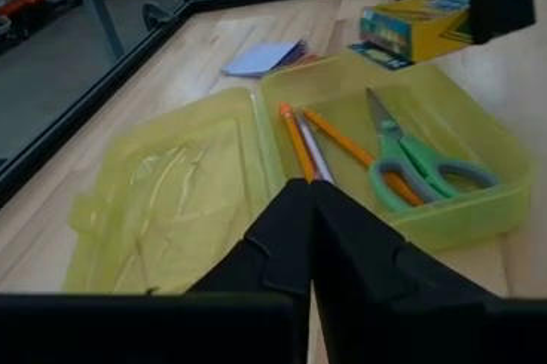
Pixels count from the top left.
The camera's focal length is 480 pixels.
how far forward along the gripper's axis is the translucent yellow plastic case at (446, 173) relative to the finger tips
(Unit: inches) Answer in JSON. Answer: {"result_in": 7.4}
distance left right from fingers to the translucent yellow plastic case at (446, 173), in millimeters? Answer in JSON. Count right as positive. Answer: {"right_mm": 104}
